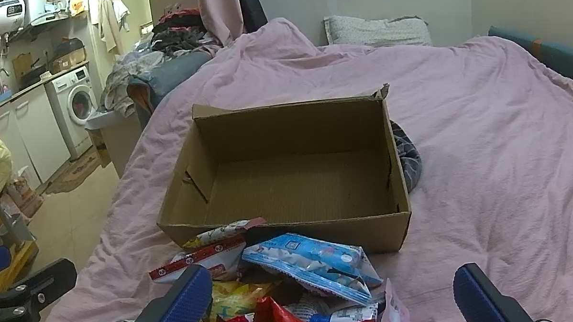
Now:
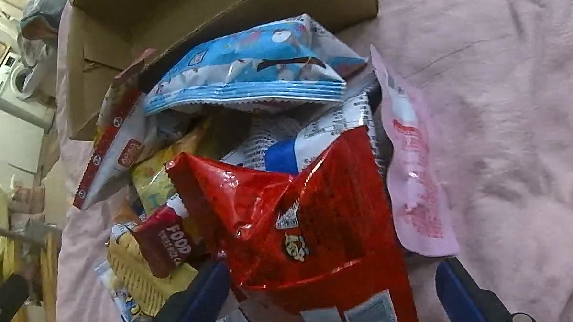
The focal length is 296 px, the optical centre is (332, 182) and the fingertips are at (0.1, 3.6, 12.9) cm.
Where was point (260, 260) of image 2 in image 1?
out of view
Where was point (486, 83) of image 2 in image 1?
[452, 312]
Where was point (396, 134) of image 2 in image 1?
out of view
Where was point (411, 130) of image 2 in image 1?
out of view
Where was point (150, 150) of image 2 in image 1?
[227, 277]
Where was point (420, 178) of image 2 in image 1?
out of view
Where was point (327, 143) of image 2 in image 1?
out of view
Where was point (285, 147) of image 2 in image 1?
[324, 318]
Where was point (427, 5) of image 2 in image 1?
[433, 253]
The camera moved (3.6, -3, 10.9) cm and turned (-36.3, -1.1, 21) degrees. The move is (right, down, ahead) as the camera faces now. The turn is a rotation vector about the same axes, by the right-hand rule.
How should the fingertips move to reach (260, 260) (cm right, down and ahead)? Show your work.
In image 1: out of view, so can't triangulate
Depth by eye ≈ 10.6 cm
Right of the camera ≈ -2.7 cm
Down from the camera ≈ 2.9 cm
Offset = (right, down, depth) - fingertips = (-2.7, 2.9, 10.6) - (0.1, 3.6, 12.9) = (-2.8, -0.7, -2.3) cm
Is that point where the fingertips would close? maybe
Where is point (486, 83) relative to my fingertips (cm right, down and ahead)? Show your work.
In image 1: (452, 312)
Lens distortion: too large to triangulate
Depth by eye ≈ 16.2 cm
Right of the camera ≈ 9.8 cm
Down from the camera ≈ -6.3 cm
Offset = (right, down, depth) - fingertips = (9.8, -6.3, 16.2) - (0.1, 3.6, 12.9) = (9.7, -9.9, 3.3) cm
Is that point where the fingertips would close? no
